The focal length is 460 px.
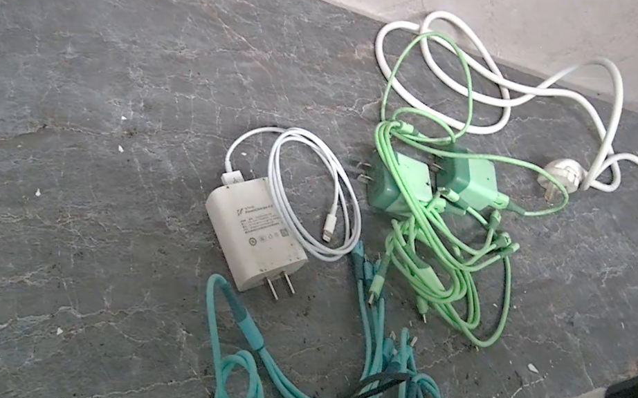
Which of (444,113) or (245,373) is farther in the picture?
(444,113)

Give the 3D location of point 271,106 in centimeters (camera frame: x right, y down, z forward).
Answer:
(-4.0, -7.1, 37.9)

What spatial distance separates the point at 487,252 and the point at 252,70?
24.3 centimetres

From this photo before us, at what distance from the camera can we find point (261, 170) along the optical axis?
343 mm

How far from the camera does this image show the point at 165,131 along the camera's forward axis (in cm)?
32.0

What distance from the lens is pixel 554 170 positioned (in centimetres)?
47.1

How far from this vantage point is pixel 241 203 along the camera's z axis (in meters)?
0.29

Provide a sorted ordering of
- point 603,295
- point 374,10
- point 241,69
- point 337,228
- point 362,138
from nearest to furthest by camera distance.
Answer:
point 337,228
point 241,69
point 362,138
point 603,295
point 374,10

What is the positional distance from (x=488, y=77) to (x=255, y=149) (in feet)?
1.04

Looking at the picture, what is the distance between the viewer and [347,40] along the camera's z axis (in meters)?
0.47

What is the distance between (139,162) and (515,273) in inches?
12.58

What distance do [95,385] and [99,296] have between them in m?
0.04

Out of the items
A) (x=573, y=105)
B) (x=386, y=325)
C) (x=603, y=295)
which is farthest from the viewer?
(x=573, y=105)

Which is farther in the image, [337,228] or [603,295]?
[603,295]

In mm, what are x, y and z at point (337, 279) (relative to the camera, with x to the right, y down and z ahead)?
(12, 53, 328)

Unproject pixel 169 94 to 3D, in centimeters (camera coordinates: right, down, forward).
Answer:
(-11.1, -7.2, 33.7)

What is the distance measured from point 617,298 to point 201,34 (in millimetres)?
441

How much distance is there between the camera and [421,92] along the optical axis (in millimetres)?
481

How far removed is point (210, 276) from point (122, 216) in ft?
0.22

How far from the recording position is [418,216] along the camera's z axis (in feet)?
1.13

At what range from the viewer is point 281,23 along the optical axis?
0.44 m

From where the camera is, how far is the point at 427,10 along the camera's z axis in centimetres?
55.1

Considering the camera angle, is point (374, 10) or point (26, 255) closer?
point (26, 255)
